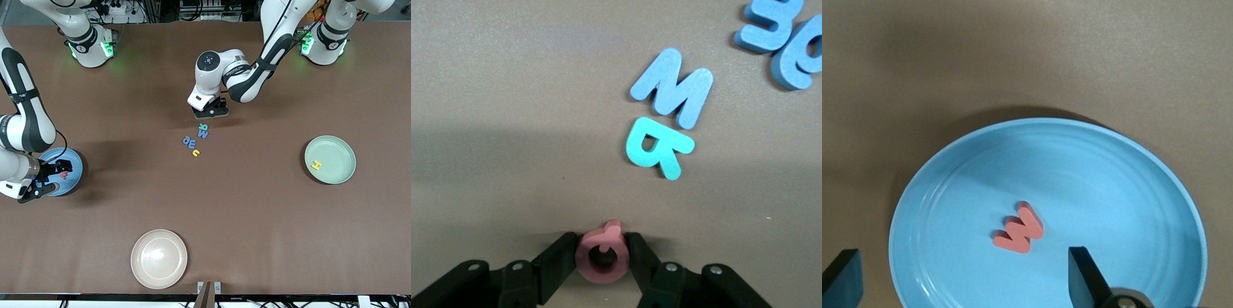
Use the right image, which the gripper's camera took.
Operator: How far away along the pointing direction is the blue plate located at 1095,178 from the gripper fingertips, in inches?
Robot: ~2.2 inches.
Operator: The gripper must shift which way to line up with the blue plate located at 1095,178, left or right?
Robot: Right.
